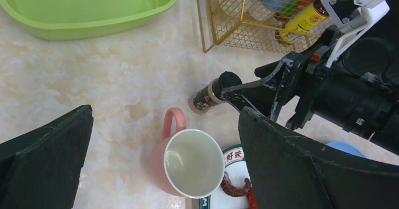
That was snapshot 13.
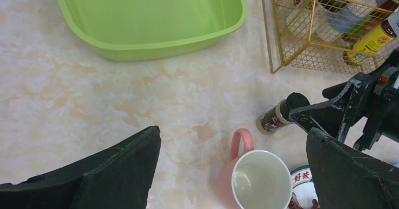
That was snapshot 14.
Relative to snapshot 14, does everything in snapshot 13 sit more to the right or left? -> left
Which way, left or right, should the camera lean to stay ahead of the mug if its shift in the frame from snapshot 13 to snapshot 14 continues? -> right
